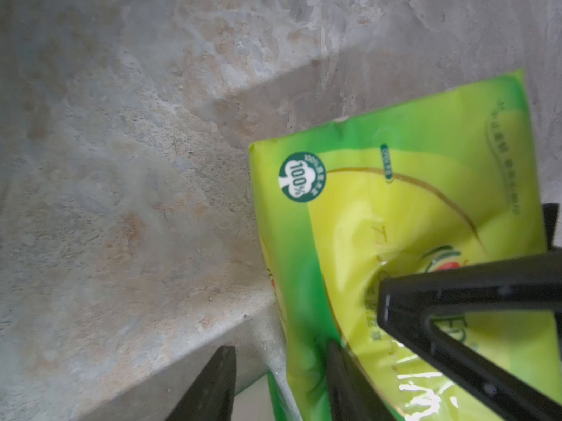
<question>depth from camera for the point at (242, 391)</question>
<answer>Depth: 13.0 cm.</answer>
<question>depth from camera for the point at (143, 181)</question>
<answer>Depth: 11.8 cm.</answer>
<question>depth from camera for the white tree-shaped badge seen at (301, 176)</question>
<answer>Depth: 9.0 cm.</answer>
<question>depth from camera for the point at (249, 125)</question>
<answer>Depth: 12.8 cm.</answer>
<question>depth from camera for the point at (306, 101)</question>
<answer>Depth: 13.3 cm.</answer>
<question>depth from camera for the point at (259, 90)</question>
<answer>Depth: 12.8 cm.</answer>
